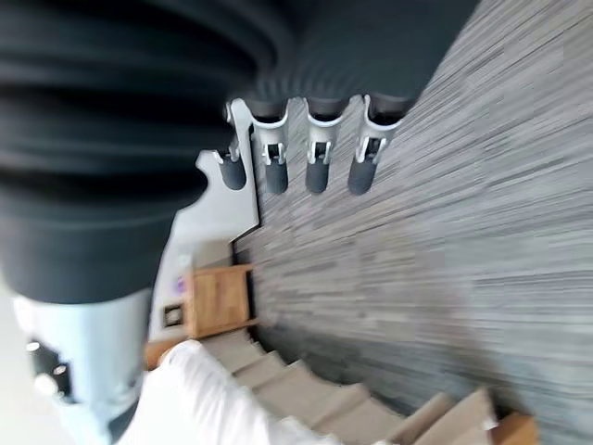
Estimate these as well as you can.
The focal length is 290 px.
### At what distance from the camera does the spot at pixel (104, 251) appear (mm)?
68 millimeters

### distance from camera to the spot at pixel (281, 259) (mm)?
1670 millimeters

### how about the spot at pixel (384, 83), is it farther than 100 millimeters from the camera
No

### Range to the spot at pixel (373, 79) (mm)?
77 millimeters

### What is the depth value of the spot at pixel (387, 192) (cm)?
93.7 centimeters

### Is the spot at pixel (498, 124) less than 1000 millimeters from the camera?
Yes

